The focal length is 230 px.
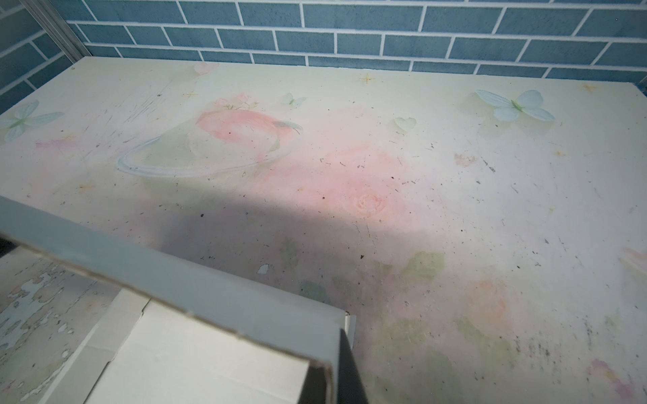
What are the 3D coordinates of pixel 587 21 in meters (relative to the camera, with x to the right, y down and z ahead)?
(0.420, -0.292, 0.372)

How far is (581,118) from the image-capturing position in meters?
0.356

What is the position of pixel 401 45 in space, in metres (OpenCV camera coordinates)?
(0.141, -0.301, 0.443)

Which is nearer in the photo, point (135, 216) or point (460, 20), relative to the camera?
point (135, 216)

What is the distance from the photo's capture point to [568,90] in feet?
1.298

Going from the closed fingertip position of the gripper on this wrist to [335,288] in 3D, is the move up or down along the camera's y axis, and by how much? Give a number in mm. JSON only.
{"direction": "down", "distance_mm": 22}

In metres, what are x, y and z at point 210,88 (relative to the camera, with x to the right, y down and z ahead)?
(-0.227, -0.221, 0.437)

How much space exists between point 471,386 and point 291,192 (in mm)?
253

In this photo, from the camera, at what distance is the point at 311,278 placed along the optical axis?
0.236m

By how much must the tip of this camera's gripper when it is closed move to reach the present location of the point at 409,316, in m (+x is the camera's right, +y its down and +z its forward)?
(0.076, 0.042, 0.120)

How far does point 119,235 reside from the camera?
272mm

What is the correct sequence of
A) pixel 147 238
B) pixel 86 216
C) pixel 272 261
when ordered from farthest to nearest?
1. pixel 86 216
2. pixel 147 238
3. pixel 272 261

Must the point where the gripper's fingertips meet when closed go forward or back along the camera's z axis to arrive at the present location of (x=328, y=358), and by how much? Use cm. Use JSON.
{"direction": "back", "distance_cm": 1.8}

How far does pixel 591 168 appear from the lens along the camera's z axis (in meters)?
0.302

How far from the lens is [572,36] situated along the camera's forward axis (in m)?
0.389

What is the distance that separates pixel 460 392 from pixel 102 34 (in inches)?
34.81

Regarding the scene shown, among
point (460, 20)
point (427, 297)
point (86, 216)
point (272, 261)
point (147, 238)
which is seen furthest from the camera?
point (460, 20)

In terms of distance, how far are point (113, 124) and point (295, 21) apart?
1.216 ft

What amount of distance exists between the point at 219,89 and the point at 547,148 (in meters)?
0.547

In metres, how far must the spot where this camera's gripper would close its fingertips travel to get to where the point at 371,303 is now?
0.138

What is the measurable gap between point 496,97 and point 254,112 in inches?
16.34

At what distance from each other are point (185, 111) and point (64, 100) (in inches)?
10.01

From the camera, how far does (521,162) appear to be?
31.1cm

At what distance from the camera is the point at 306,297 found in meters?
0.227

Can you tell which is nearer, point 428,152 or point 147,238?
point 147,238

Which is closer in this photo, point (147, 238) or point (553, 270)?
point (553, 270)

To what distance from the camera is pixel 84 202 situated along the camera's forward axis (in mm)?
301
